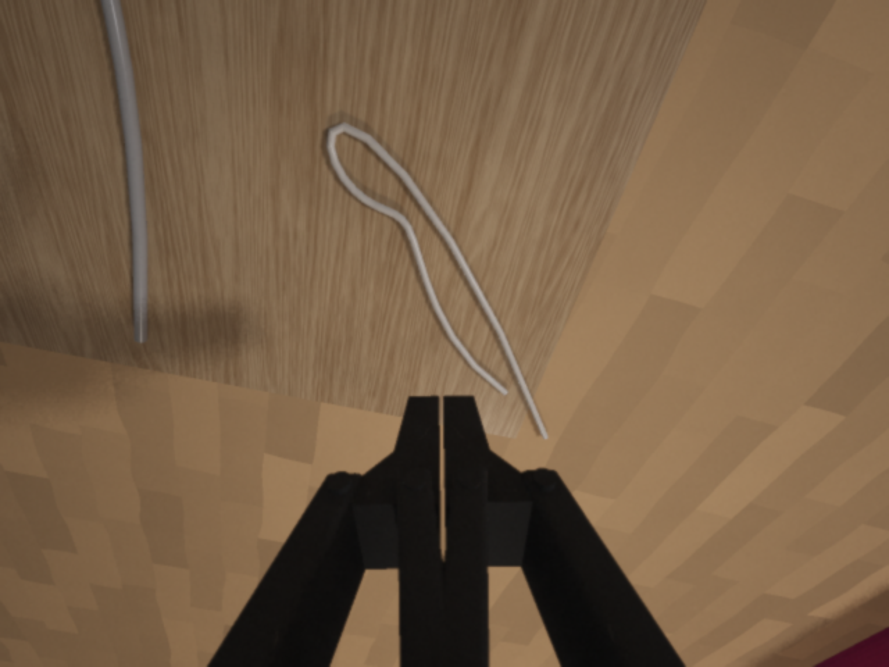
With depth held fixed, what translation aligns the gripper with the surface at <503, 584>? right 5.8 cm and down 28.5 cm
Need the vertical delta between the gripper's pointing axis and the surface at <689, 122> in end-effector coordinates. up 8.3 cm
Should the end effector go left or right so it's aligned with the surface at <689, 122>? right
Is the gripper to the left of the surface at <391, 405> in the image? no
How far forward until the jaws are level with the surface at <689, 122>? about 9.3 cm
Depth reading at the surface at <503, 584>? about 32.2 cm
